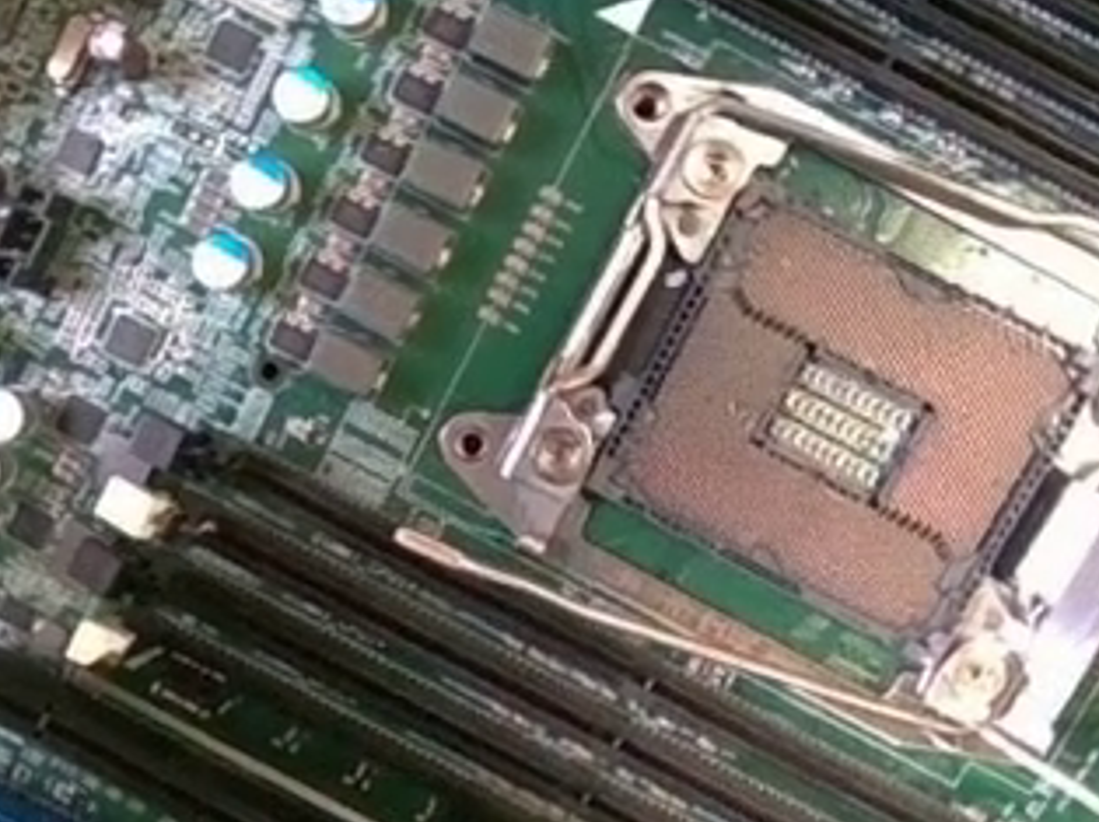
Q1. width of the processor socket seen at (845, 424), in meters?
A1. about 0.058m

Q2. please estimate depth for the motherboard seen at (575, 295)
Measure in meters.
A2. about 0.204m

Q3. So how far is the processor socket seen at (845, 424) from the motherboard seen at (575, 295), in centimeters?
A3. about 4.4cm

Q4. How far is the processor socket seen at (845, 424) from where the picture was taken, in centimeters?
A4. about 20.3cm

